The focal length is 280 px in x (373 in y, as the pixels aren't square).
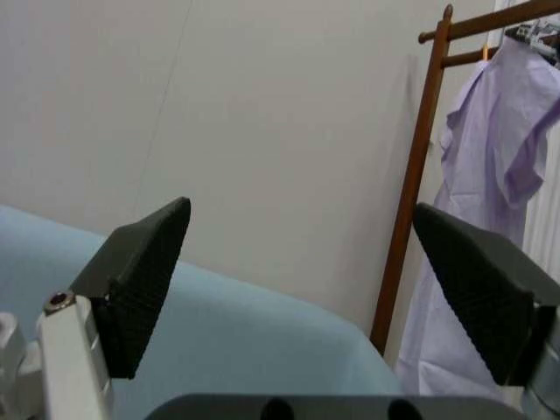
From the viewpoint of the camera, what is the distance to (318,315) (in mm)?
731

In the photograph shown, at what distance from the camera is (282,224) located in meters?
0.710

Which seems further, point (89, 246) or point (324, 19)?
point (324, 19)

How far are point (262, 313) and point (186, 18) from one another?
1.606ft

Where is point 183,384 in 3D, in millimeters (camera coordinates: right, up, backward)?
(-178, -246, -538)

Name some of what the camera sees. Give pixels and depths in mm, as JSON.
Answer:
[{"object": "rack post", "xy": [410, 193], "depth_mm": 921}]

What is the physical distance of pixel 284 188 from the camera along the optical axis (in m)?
0.708

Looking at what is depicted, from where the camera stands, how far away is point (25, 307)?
43.5cm

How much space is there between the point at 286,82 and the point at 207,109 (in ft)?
0.681

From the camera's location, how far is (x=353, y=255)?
85.1 cm

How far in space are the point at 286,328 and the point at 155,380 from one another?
284mm

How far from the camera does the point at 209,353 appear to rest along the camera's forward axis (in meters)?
0.565

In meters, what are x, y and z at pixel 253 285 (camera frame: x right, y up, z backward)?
(-0.055, -0.129, -0.660)

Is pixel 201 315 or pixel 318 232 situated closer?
pixel 201 315

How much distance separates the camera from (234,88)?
626 mm

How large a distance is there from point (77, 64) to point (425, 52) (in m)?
0.987

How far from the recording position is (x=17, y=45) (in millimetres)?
437
